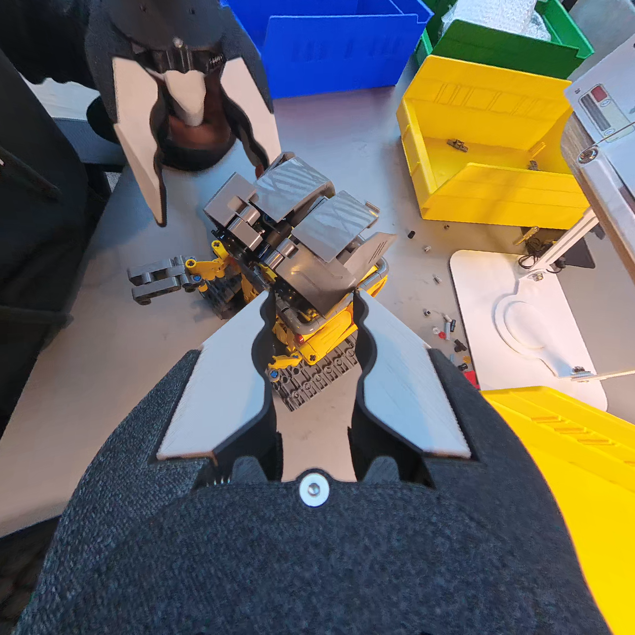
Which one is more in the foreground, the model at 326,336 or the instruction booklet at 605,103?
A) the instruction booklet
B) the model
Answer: B
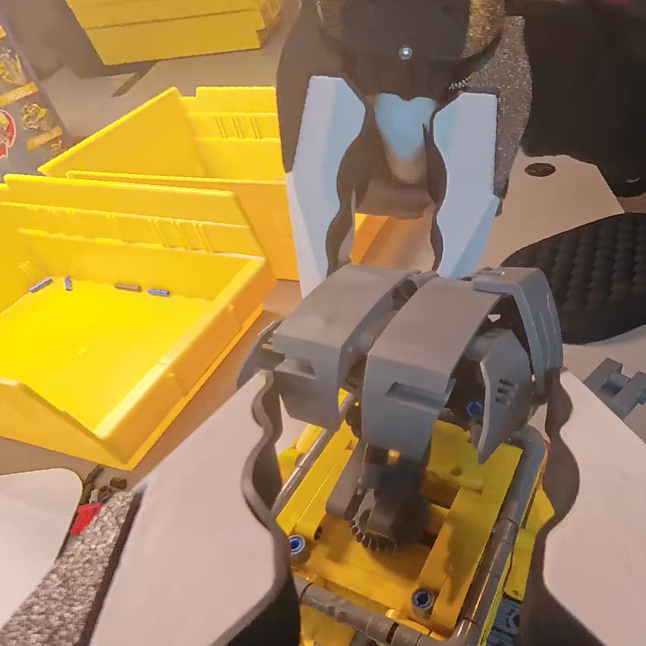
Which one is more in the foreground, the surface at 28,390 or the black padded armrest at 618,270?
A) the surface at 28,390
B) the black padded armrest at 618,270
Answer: A
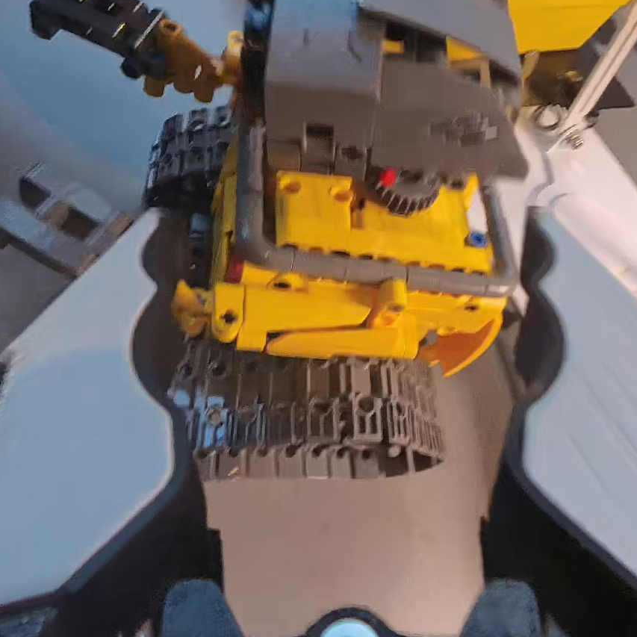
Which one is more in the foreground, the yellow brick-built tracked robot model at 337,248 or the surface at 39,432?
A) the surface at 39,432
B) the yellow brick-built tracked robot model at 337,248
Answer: A
